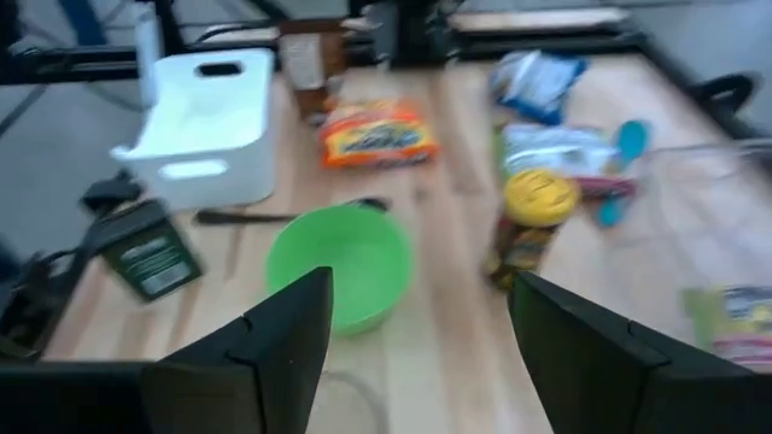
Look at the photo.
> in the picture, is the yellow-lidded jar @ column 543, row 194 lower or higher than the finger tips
higher
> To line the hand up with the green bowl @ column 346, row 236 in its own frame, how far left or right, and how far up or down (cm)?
5 cm left, 9 cm down
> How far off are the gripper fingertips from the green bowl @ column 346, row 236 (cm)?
27 cm
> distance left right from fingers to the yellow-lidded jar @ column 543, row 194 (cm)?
10 cm right
